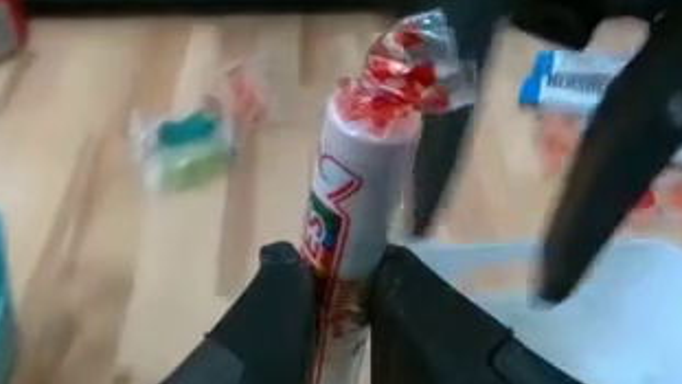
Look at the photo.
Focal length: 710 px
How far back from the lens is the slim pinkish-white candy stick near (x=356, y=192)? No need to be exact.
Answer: Around 4 inches
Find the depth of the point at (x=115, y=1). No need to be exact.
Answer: Around 22 inches
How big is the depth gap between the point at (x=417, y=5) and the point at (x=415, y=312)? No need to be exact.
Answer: Around 3 inches
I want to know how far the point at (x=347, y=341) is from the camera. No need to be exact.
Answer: Around 4 inches
